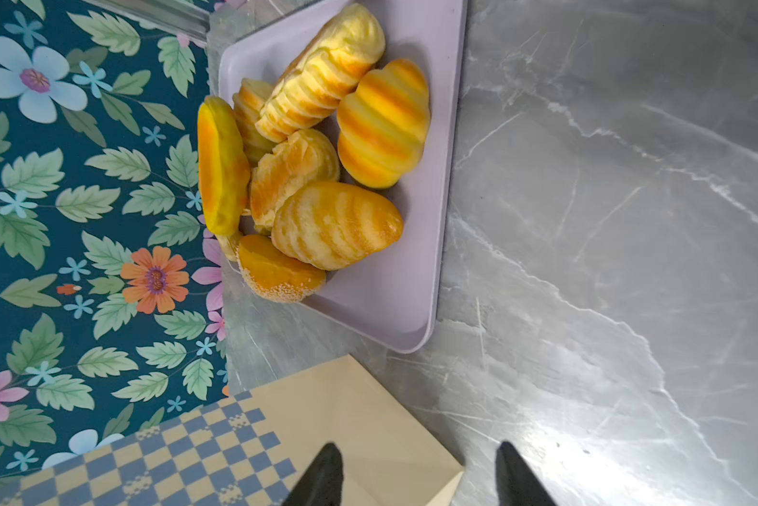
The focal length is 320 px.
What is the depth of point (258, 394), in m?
0.26
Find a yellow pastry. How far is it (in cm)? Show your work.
Position in the image: (337, 222)
Opposite edges: (280, 207), (389, 245)
Apparent size = √((389 − 280)² + (245 − 207)²) = 115 px
True size ≈ 9.4 cm
Depth = focal length × true size / apparent size = 320 × 9.4 / 115 = 26.2 cm
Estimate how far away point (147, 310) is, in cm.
53.6
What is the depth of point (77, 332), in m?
0.48
